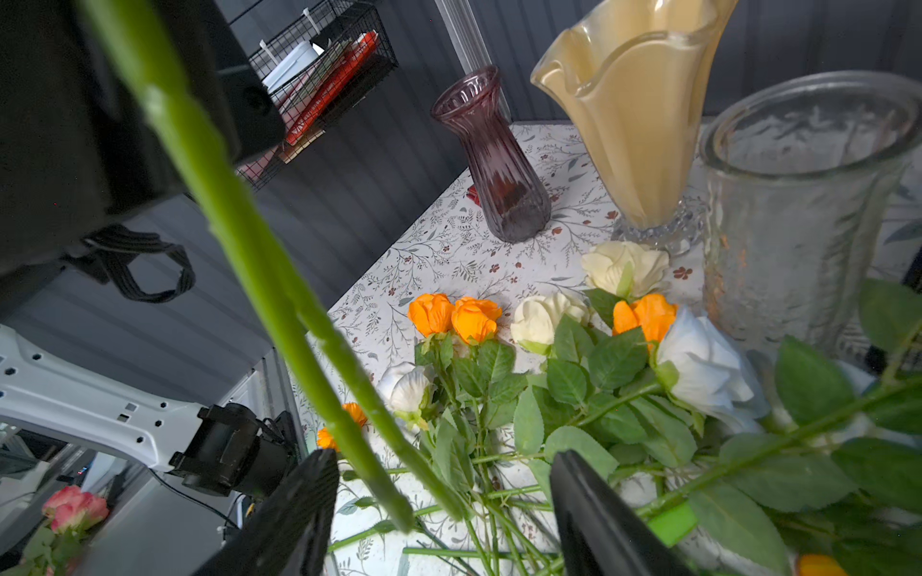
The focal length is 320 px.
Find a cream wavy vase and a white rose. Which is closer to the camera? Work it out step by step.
Cream wavy vase: at (622, 68), depth ~ 22.6 cm
White rose: at (625, 267), depth ~ 33.1 cm
Comparison: 22.6 < 33.1
Closer to the camera: cream wavy vase
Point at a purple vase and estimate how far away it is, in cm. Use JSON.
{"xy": [510, 188], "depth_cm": 44.1}
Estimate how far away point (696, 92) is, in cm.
24.3
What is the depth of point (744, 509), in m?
0.203
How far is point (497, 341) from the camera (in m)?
0.400
